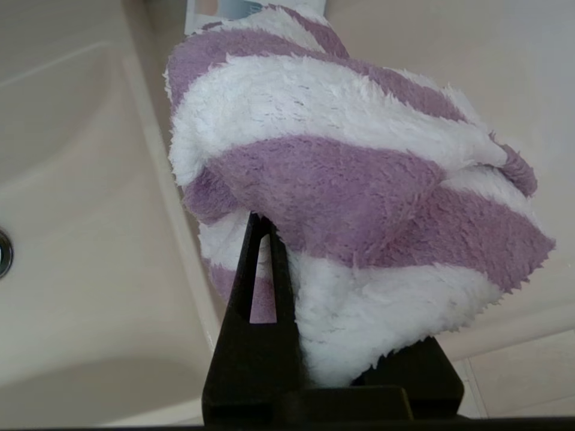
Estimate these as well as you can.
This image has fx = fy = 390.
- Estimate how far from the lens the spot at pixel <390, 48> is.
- About 13.5 in from the camera.
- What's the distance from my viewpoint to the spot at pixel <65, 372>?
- It's about 16.5 in away.
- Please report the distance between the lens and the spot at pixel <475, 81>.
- Maybe 13.2 in.
